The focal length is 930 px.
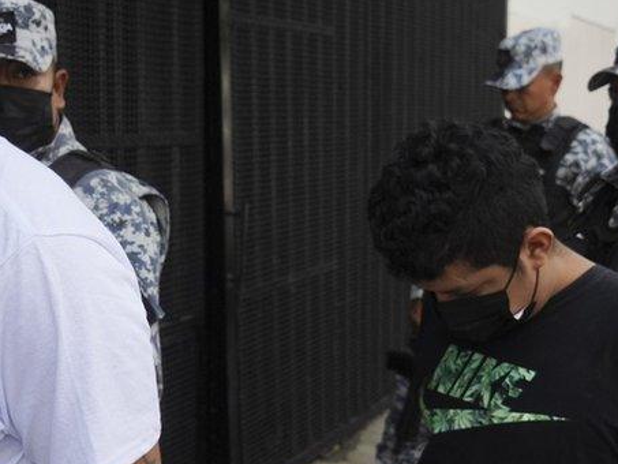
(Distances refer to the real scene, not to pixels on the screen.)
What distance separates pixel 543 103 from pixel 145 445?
324 cm

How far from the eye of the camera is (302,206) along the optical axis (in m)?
4.40

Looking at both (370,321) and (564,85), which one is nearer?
(370,321)

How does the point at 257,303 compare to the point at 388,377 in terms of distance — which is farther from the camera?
the point at 388,377

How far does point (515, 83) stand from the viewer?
3882 mm

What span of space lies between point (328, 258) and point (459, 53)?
2092mm

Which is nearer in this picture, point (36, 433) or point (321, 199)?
point (36, 433)

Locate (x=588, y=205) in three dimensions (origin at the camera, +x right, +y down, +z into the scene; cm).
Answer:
(79, -8, 275)

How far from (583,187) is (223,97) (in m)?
1.46

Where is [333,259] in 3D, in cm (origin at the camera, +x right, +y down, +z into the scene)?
(12, 14, 475)

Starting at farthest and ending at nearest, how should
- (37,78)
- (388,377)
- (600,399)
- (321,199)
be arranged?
(388,377), (321,199), (37,78), (600,399)

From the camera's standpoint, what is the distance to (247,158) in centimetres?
391

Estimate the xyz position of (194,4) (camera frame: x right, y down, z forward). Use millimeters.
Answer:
(-451, -892, 3628)

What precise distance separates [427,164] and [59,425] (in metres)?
0.82

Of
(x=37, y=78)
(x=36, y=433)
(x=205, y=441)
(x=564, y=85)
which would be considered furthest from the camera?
(x=564, y=85)

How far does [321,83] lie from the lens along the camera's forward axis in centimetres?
448

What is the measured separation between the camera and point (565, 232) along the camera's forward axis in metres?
2.84

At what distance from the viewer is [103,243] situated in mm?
1028

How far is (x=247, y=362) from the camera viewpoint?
13.0 ft

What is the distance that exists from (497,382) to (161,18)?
7.41 feet

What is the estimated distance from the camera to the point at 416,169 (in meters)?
1.56

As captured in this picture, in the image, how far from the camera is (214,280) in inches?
149

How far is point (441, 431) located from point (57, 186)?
0.95 meters
